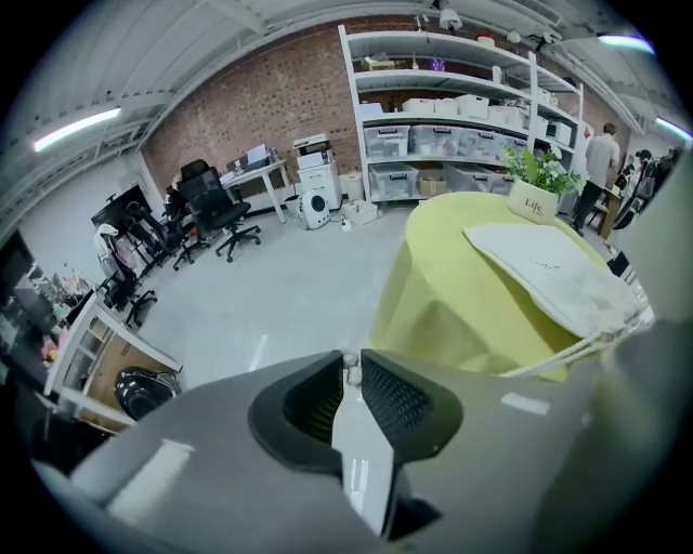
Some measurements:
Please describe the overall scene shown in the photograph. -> The photograph shows an indoor workspace with a brick wall, a pale floor and tall white shelving, viewed through a wide-angle lens. Office chairs and desks stand towards the left, while a table draped in cloth stands on the right. The dark jaws of a gripper appear in the foreground.
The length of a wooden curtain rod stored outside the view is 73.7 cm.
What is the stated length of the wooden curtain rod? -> 73.7 cm
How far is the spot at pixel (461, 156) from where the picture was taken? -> 122.8 cm from the camera.
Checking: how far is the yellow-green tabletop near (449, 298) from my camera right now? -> Maybe 17.0 cm.
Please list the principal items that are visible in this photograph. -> The photograph shows a cloth-covered table, a potted plant, a pale drawstring bag, shelving with storage bins, office chairs, desks and a gripper.
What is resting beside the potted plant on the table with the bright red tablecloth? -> The tablecloth is yellow-green rather than red, and a pale drawstring bag rests on it beside the plant.
